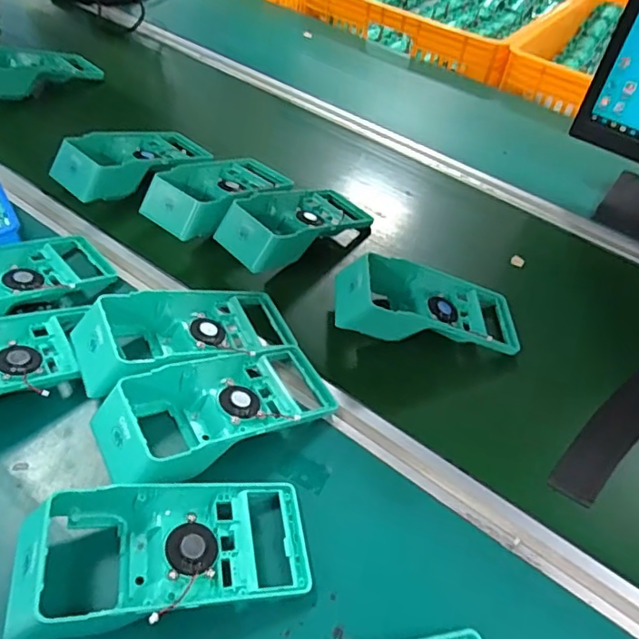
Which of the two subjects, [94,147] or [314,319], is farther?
[94,147]

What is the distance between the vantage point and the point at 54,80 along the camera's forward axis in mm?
804

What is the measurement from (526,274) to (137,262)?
0.450 m

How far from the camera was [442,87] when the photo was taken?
1001 mm

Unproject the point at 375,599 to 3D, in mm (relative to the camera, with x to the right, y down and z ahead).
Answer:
(40, 199, 383)

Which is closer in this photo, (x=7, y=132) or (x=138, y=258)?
(x=138, y=258)

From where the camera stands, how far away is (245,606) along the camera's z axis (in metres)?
0.364

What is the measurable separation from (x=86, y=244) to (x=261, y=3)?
0.907m

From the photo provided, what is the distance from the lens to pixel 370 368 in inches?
20.57

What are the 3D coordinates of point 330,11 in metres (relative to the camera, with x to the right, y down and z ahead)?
(0.024, -0.650, 1.139)

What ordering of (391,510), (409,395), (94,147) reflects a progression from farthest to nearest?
(94,147) → (409,395) → (391,510)

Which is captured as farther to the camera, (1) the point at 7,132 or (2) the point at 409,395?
(1) the point at 7,132

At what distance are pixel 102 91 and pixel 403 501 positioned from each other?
79.7 cm

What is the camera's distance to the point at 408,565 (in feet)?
1.318

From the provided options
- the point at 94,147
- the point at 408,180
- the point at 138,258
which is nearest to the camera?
the point at 138,258

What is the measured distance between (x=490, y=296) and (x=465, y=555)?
0.285 m

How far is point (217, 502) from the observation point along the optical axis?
0.392 m

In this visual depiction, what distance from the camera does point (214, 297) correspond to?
52.6cm

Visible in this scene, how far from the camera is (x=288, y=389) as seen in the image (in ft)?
1.542

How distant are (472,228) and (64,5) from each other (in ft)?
3.331

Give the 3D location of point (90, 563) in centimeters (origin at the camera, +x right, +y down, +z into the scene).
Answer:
(-16.0, 17.0, 37.7)

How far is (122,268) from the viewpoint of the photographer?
0.569m

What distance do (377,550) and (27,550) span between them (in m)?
0.237
